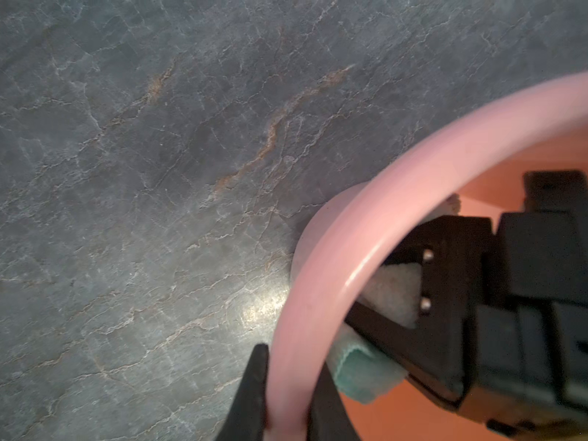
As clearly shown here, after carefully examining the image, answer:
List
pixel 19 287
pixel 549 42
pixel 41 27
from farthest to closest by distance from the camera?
pixel 549 42 → pixel 19 287 → pixel 41 27

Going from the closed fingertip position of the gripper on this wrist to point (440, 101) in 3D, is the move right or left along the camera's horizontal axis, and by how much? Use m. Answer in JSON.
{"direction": "right", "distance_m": 0.147}

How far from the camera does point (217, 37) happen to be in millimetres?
219

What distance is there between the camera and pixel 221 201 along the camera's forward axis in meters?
0.236

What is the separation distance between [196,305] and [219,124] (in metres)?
0.169

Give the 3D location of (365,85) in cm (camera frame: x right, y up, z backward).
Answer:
(6.7, 12.0, -23.8)

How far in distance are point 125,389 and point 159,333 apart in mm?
69

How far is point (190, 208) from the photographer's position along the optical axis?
0.234m

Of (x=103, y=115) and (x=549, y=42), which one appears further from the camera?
(x=549, y=42)

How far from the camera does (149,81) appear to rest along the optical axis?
0.216m

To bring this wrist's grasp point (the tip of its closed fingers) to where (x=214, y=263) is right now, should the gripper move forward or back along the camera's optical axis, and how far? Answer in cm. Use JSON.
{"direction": "forward", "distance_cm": 14.7}

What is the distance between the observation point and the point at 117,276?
234 mm

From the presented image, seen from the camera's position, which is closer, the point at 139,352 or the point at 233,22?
the point at 233,22

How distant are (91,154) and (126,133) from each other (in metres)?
0.038

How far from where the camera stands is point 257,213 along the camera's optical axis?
0.793 ft

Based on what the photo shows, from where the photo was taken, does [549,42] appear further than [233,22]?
Yes

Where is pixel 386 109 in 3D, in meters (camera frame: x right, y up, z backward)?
(0.088, 0.100, -0.243)

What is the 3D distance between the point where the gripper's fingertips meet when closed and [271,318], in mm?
168

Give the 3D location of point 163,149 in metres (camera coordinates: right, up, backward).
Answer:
(-0.123, 0.063, -0.225)

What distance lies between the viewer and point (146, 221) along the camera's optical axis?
23.1 centimetres

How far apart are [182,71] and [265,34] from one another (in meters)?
0.082

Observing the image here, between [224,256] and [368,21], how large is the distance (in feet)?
0.813

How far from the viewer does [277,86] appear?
229 mm

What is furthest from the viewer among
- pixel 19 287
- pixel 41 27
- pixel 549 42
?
pixel 549 42

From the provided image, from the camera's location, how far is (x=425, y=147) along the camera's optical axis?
0.063 meters

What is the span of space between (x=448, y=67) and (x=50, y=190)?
1.287 feet

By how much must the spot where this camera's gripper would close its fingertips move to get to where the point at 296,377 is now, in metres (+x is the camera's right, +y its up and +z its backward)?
(0.006, 0.012, 0.032)
